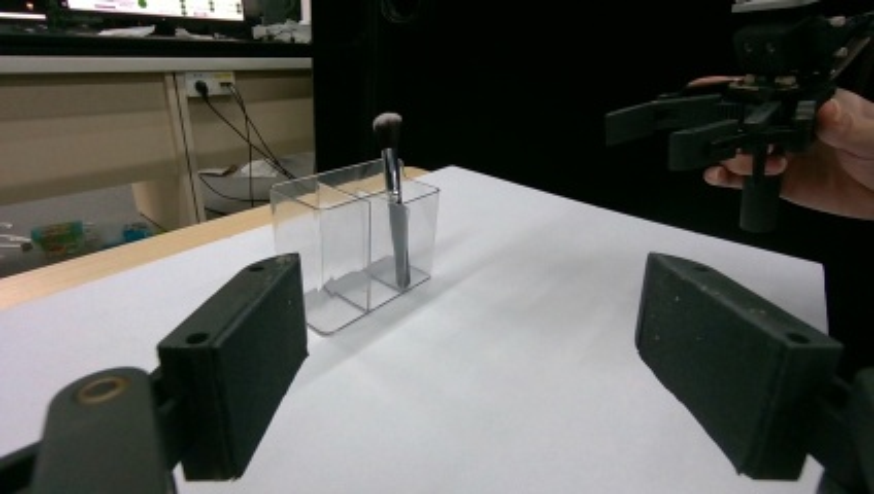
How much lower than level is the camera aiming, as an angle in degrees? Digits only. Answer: 26
